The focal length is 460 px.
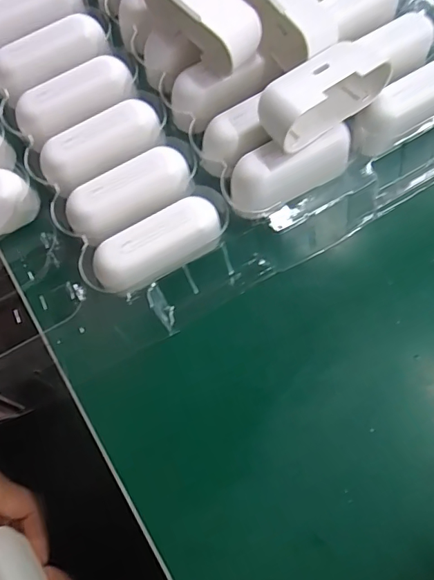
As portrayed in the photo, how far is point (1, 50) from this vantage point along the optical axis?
0.772 ft

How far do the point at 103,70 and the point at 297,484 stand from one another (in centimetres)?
22.1

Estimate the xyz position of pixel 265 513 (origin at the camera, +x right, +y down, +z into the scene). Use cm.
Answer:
(2.2, 10.0, 20.5)

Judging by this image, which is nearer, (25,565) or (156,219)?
(156,219)

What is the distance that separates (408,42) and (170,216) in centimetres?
15.4

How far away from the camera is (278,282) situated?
0.229 m

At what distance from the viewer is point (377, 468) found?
0.674 ft

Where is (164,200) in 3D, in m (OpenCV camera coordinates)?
(-0.025, -0.042, 0.214)

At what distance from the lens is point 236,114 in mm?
223

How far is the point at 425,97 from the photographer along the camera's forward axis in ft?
0.731

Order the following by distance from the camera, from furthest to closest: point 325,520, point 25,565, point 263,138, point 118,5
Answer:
point 25,565 > point 118,5 > point 263,138 > point 325,520

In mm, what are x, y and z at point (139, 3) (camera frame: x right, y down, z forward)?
(-41, -153, 244)

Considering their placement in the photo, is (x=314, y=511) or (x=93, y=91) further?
(x=93, y=91)

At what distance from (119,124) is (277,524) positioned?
200 millimetres

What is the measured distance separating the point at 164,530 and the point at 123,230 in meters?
0.136

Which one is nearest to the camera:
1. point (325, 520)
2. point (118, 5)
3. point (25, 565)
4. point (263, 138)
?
point (325, 520)

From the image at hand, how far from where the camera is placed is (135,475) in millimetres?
212

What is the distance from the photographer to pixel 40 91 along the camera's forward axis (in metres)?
0.229

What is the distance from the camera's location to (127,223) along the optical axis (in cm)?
21.1

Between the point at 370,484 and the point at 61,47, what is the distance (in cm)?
25.9

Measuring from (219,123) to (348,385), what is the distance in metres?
0.140

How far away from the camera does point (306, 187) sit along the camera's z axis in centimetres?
23.0
